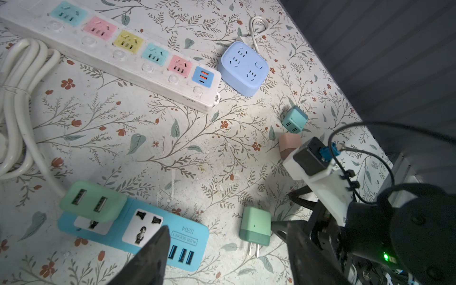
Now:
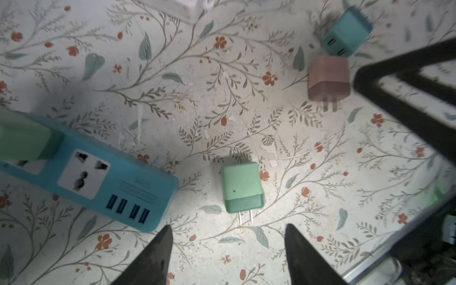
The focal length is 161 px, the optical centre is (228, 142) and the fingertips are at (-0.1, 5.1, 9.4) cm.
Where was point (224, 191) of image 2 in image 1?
[247, 226]
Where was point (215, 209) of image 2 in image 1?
[232, 246]
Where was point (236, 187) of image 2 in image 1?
[255, 223]
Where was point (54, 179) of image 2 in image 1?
[119, 236]
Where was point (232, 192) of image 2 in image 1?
[253, 226]
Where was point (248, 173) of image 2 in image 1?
[262, 211]
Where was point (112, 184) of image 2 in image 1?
[165, 234]
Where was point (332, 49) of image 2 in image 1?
[289, 127]
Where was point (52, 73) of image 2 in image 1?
[104, 149]
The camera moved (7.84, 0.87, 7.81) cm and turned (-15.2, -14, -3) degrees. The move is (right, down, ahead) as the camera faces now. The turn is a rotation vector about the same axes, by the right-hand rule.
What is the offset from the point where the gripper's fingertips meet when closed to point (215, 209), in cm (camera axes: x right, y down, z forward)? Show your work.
In image 1: (232, 246)
Lens distortion: small
With the camera's turn undone = (232, 246) rotated by (15.2, 14, 3) degrees = (266, 196)
Disparity in x = 266 − 215 = 51 px
Pixels from centre = 266 − 228 = 38 px
Depth = (focal length × move right − pixels from centre × move ahead) ÷ disparity = (161 × 7.84 − 38 × 7.81) ÷ 51 = (1262.24 − 296.78) ÷ 51 = 965.46 ÷ 51 = 18.9 cm
Right of the camera ≈ -1.6 cm
Down from the camera ≈ 7.3 cm
From the fingertips = (right, down, depth) − fingertips = (-1.6, 7.3, 18.9) − (-0.1, 5.1, 9.4) = (-1.5, 2.2, 9.5) cm
Would closing now pinch that exact spot? no
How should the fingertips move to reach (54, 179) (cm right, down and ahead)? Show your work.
In image 1: (119, 236)
Lens distortion: small
With the camera's turn undone = (119, 236) rotated by (15.2, 14, 3) degrees = (174, 175)
Disparity in x = 174 − 54 = 120 px
Pixels from centre = 174 − 228 = -54 px
Depth = (focal length × move right − pixels from centre × move ahead) ÷ disparity = (161 × 7.84 − (-54) × 7.81) ÷ 120 = (1262.24 − (-421.74)) ÷ 120 = 1683.98 ÷ 120 = 14.0 cm
Right of the camera ≈ -15.3 cm
Down from the camera ≈ 3.0 cm
From the fingertips = (right, down, depth) − fingertips = (-15.3, 3.0, 14.0) − (-0.1, 5.1, 9.4) = (-15.2, -2.1, 4.6) cm
Would closing now pinch that exact spot? no
